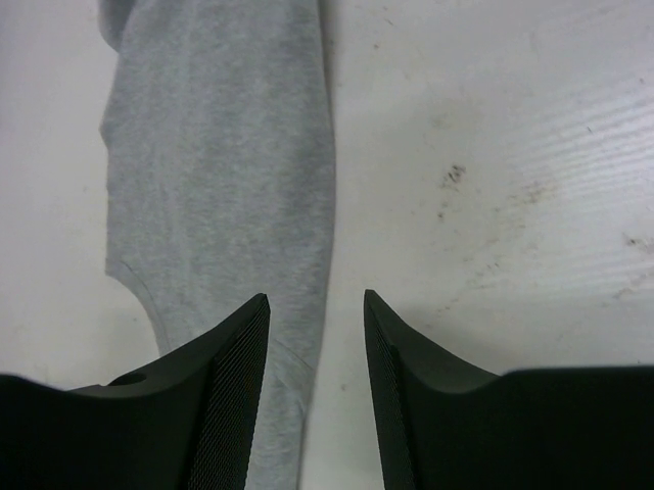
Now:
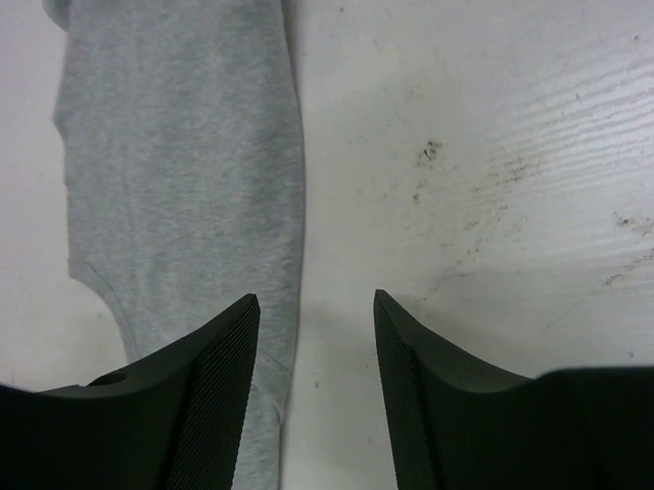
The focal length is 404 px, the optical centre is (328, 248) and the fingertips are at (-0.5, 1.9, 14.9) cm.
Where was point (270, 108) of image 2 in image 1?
[308, 130]
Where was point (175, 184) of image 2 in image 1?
[214, 194]
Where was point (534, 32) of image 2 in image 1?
[551, 71]
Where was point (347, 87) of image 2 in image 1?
[379, 115]
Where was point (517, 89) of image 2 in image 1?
[535, 121]
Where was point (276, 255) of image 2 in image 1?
[306, 263]
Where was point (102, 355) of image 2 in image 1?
[135, 349]
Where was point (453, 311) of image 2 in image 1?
[471, 321]
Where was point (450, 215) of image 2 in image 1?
[471, 233]
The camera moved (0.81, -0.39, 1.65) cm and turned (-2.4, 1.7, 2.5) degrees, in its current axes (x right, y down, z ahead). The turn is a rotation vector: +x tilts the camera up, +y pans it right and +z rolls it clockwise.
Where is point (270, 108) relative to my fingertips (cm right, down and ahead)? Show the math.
In image 1: (308, 130)
Lens distortion: small
With the camera's turn undone = (308, 130) rotated by (2.4, -1.7, -2.5) degrees = (290, 112)
Shift in x = 290 - 270 = 20 px
Pixels from centre = 290 - 328 = -38 px
Depth = (focal length * move right - pixels from centre * move ahead) / shift = (404 * 0.81 - (-38) * 1.65) / 20 = (327.24 - (-62.7)) / 20 = 389.94 / 20 = 19.5 cm
Right of the camera = (x - centre x) * depth / focal length = (270 - 328) * 19.5 / 404 = -2.8 cm
Down from the camera = (y - centre y) * depth / focal length = (108 - 248) * 19.5 / 404 = -6.8 cm
From the fingertips = (right, down, depth) - fingertips = (-2.8, -6.8, 19.5) - (-0.5, 1.9, 14.9) = (-2.3, -8.7, 4.6) cm
Between the fingers? no
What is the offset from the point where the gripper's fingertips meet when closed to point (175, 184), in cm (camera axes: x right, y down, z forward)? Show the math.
In image 1: (214, 194)
Lens distortion: small, but the point shifts too little to triangulate reliably
Estimated depth: about 23.8 cm
Right of the camera = (x - centre x) * depth / focal length = (175 - 328) * 23.8 / 404 = -9.0 cm
Down from the camera = (y - centre y) * depth / focal length = (184 - 248) * 23.8 / 404 = -3.8 cm
From the fingertips = (right, down, depth) - fingertips = (-9.0, -3.8, 23.8) - (-0.5, 1.9, 14.9) = (-8.5, -5.7, 8.9) cm
Between the fingers? no
